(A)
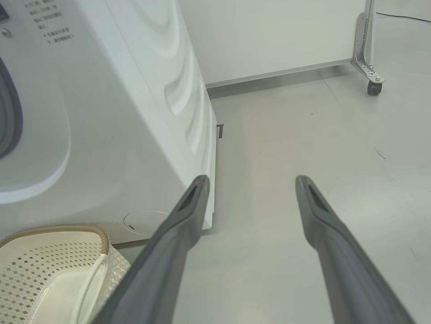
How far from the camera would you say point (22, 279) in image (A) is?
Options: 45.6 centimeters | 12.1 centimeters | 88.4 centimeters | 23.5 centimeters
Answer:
45.6 centimeters
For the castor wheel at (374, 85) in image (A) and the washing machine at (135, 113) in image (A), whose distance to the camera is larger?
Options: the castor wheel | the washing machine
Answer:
the castor wheel
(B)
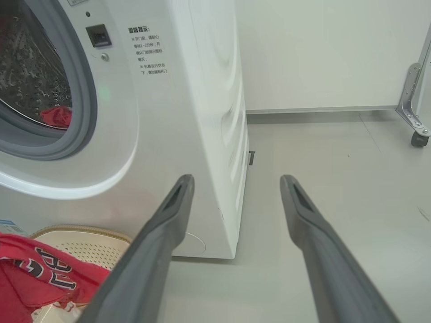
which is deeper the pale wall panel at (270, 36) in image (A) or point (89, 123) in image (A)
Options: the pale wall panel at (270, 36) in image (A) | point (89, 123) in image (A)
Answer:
the pale wall panel at (270, 36) in image (A)
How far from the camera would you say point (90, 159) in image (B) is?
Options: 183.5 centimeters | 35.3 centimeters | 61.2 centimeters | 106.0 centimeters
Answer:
35.3 centimeters
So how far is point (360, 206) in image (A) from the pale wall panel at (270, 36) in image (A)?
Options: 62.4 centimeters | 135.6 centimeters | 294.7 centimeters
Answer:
62.4 centimeters
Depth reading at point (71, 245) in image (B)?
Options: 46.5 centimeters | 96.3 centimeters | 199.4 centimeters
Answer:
46.5 centimeters
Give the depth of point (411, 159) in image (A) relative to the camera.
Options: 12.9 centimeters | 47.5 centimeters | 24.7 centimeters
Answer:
47.5 centimeters
